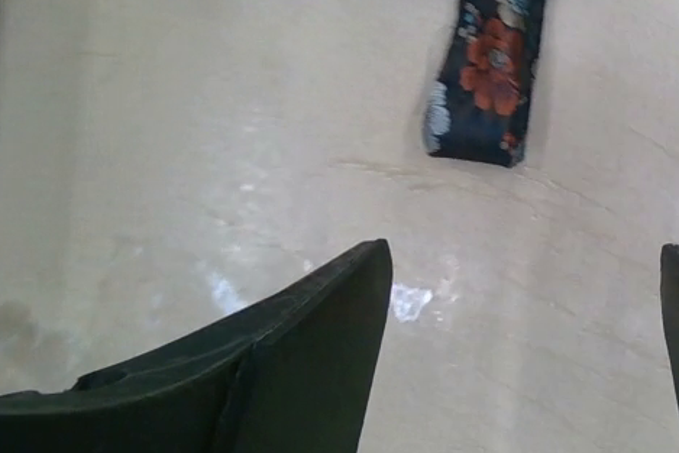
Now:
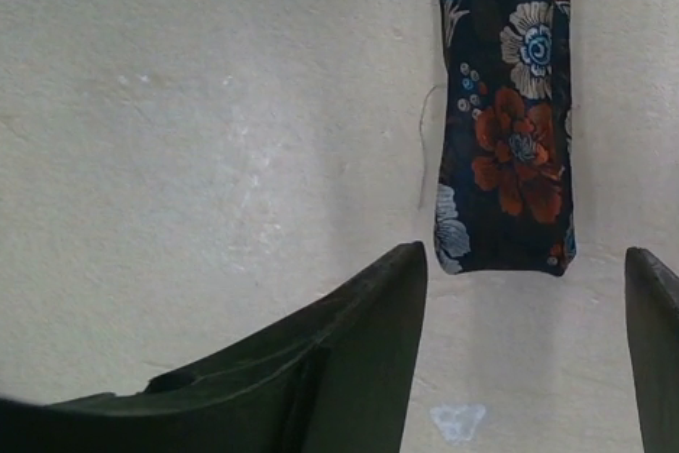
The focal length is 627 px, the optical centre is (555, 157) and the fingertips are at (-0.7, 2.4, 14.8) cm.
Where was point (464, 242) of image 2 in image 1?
[444, 123]
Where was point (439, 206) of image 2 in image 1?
[432, 95]
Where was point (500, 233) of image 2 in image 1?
[471, 121]
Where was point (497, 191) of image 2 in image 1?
[474, 91]
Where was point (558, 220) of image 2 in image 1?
[513, 114]
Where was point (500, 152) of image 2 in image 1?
[481, 63]
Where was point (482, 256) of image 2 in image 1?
[456, 141]
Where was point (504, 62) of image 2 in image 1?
[495, 1]
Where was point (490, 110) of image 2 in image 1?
[480, 36]
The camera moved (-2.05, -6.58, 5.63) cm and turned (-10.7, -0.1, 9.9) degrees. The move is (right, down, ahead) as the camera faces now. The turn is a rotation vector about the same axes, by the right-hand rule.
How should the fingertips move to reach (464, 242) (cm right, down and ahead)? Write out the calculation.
In image 1: (444, 123)
Lens distortion: small
Corrected for the turn = (444, 123) rotated by (10.7, 0.1, -9.9) degrees = (428, 24)
Shift in y = 24 - 242 = -218 px
Pixels from centre = 24 - 157 = -133 px
Depth = (focal length · move down - pixels from centre · move ahead) / shift = (627 · (-6.58) - (-133) · 5.63) / (-218) = (-4125.66 - (-748.79)) / (-218) = -3376.87 / (-218) = 15.5 cm
Right of the camera = (x - centre x) · depth / focal length = (464 - 555) · 15.5 / 627 = -2.2 cm
Down from the camera = (y - centre y) · depth / focal length = (242 - 157) · 15.5 / 627 = 2.1 cm
From the fingertips = (right, down, depth) - fingertips = (-2.2, 2.1, 15.5) - (-0.7, 2.4, 14.8) = (-1.5, -0.3, 0.7) cm
Between the fingers? maybe
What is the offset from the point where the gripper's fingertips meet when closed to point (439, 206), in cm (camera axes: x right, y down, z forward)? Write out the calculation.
In image 1: (432, 95)
Lens distortion: small
Corrected for the turn = (432, 95) rotated by (10.7, 0.1, -9.9) degrees = (410, -3)
Shift in y = -3 - 206 = -209 px
Pixels from centre = -3 - 157 = -160 px
Depth = (focal length · move down - pixels from centre · move ahead) / shift = (627 · (-6.58) - (-160) · 5.63) / (-209) = (-4125.66 - (-900.8)) / (-209) = -3224.86 / (-209) = 15.4 cm
Right of the camera = (x - centre x) · depth / focal length = (439 - 555) · 15.4 / 627 = -2.8 cm
Down from the camera = (y - centre y) · depth / focal length = (206 - 157) · 15.4 / 627 = 1.2 cm
From the fingertips = (right, down, depth) - fingertips = (-2.8, 1.2, 15.4) - (-0.7, 2.4, 14.8) = (-2.1, -1.2, 0.6) cm
Between the fingers? maybe
